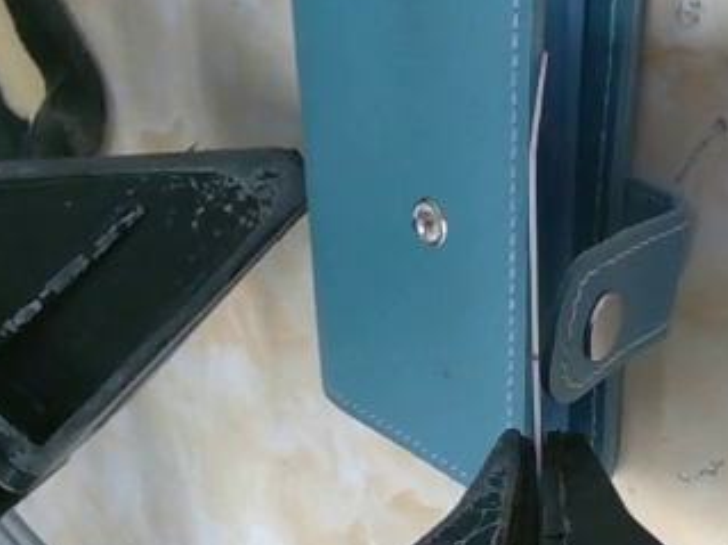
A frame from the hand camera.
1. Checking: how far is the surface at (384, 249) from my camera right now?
Depth: 193 mm.
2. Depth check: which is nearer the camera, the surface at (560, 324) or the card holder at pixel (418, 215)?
The closer one is the surface at (560, 324).
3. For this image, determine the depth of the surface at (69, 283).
About 215 mm.
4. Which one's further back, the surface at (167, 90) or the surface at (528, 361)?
I think the surface at (167, 90).
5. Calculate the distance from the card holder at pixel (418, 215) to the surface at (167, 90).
They're about 140 mm apart.
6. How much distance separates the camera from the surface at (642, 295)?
Maybe 155 mm.
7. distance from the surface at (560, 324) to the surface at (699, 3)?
That's roughly 54 mm.
